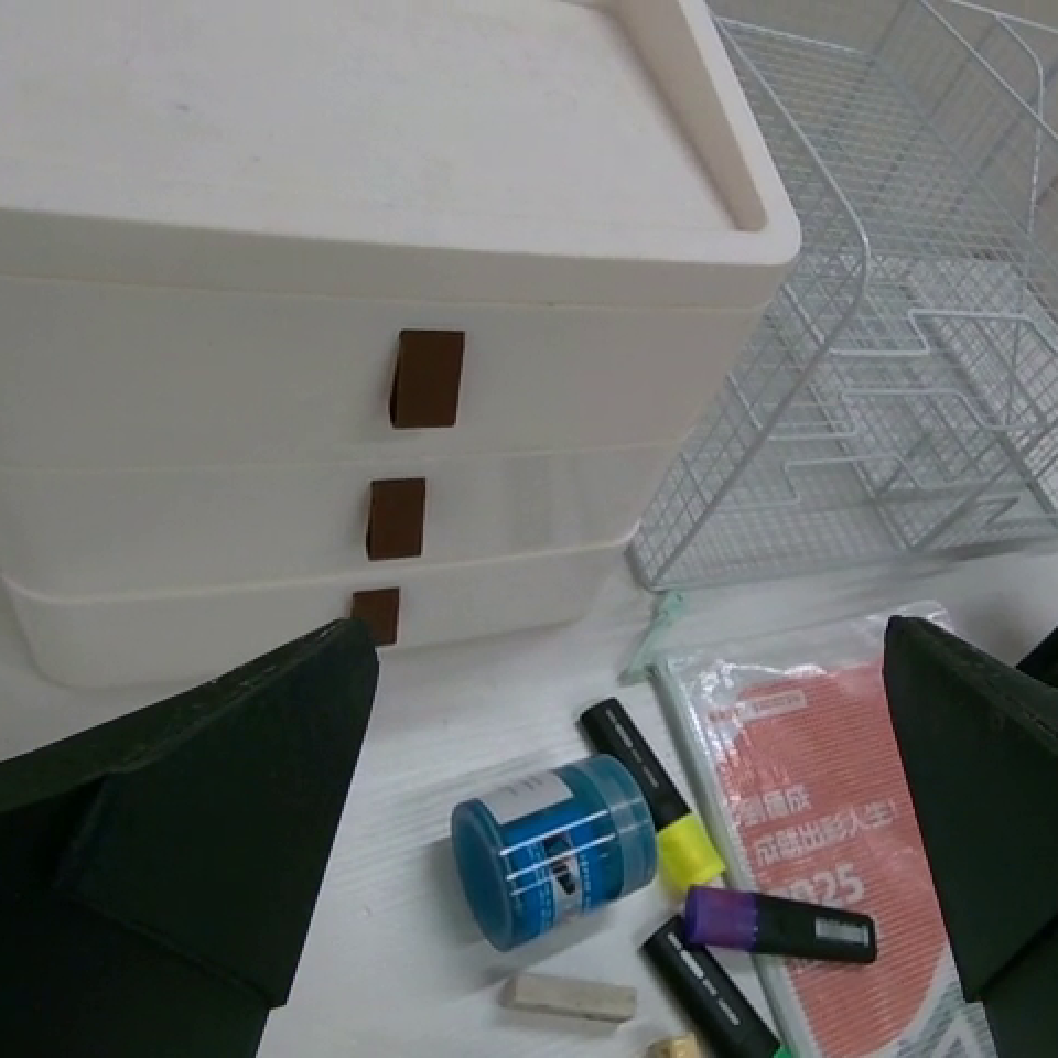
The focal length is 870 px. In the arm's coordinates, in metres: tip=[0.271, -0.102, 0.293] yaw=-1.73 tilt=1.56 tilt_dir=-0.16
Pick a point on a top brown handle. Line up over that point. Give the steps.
Top brown handle: pixel (433, 353)
Going straight down, the gripper lands at: (400, 980)
Error right in the picture ≈ -0.043 m, after correcting for the viewing angle (in raw pixels, the point is right of the landing spot)
Error up in the picture ≈ 0.135 m
Picture right, in the arm's axes = (cos(yaw), sin(yaw)) = (cos(-1.73), sin(-1.73)) = (-0.159, -0.987)
Picture up, in the arm's axes = (-sin(yaw), cos(yaw)) = (0.987, -0.159)
Move = error right × picture right + error up × picture up = -0.043 × (-0.159, -0.987) + 0.135 × (0.987, -0.159) = (0.140, 0.021) m
Goal = tip + move = (0.271, -0.102) + (0.140, 0.021) = (0.411, -0.081) m
Length of the move = √(0.140² + 0.021²) = 0.142 m
Lined up to begin with (within 0.02 m)? 0.142 ≥ 0.02, so no
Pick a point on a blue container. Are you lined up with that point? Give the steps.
Blue container: pixel (554, 847)
Going straight down, the gripper lands at: (400, 980)
Error right in the picture ≈ 0.046 m
Error up in the picture ≈ 0.042 m
Picture right, in the arm's axes = (cos(yaw), sin(yaw)) = (cos(-1.73), sin(-1.73)) = (-0.159, -0.987)
Picture up, in the arm's axes = (-sin(yaw), cos(yaw)) = (0.987, -0.159)
Move = error right × picture right + error up × picture up = 0.046 × (-0.159, -0.987) + 0.042 × (0.987, -0.159) = (0.034, -0.052) m
Goal = tip + move = (0.271, -0.102) + (0.034, -0.052) = (0.305, -0.154) m
Length of the move = √(0.034² + (-0.052)²) = 0.062 m
Lined up (within 0.02 m)? 0.062 ≥ 0.02, so no
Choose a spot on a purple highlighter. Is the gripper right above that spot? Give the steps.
Purple highlighter: pixel (761, 924)
Going straight down, the gripper lands at: (400, 980)
Error right in the picture ≈ 0.160 m
Error up in the picture ≈ 0.032 m
Picture right, in the arm's axes = (cos(yaw), sin(yaw)) = (cos(-1.73), sin(-1.73)) = (-0.159, -0.987)
Picture up, in the arm's axes = (-sin(yaw), cos(yaw)) = (0.987, -0.159)
Move = error right × picture right + error up × picture up = 0.160 × (-0.159, -0.987) + 0.032 × (0.987, -0.159) = (0.006, -0.163) m
Goal = tip + move = (0.271, -0.102) + (0.006, -0.163) = (0.277, -0.265) m
Length of the move = √(0.006² + (-0.163)²) = 0.163 m
Lined up (within 0.02 m)? 0.163 ≥ 0.02, so no
